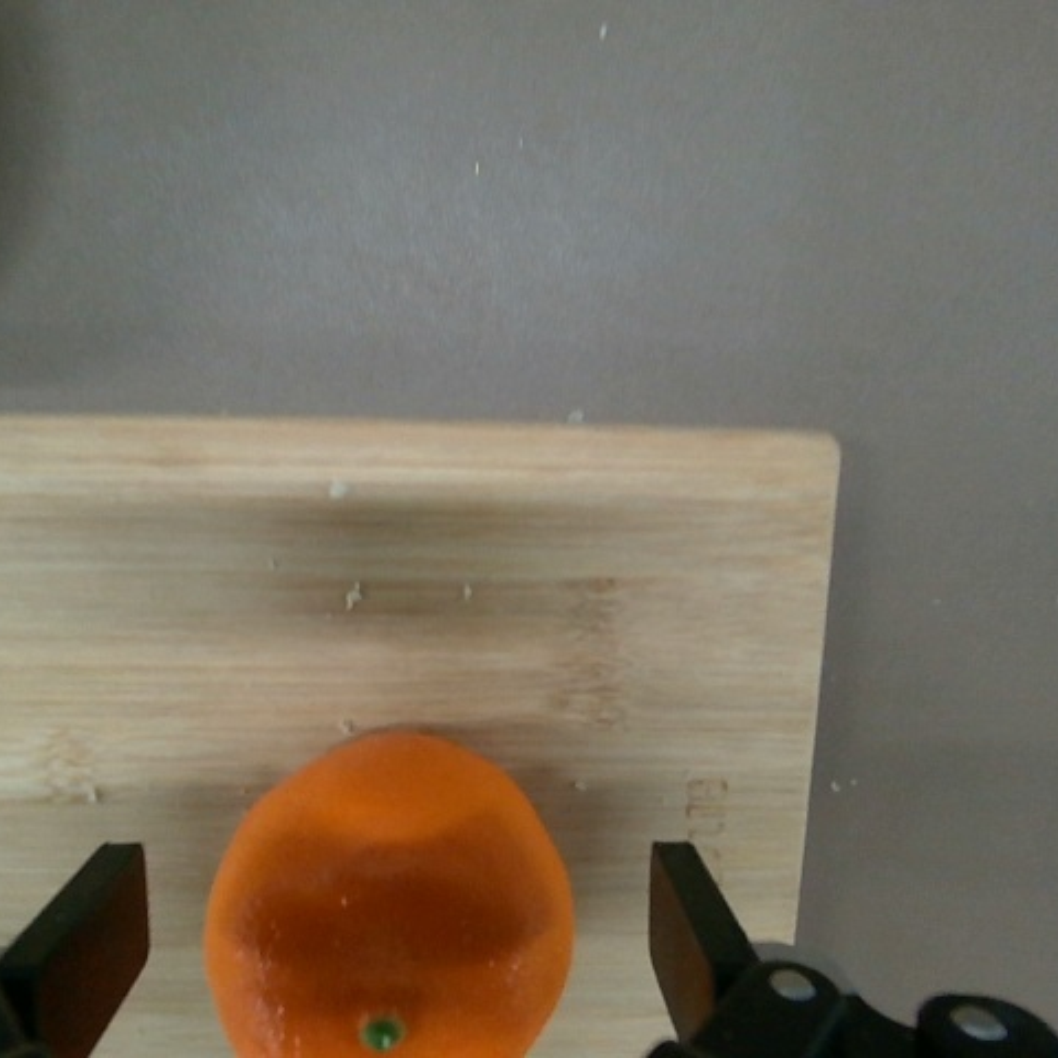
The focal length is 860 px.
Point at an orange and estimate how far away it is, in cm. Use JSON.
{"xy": [391, 913], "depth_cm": 14.9}
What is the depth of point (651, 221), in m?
0.198
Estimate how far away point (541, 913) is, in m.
0.158
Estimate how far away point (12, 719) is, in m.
0.197
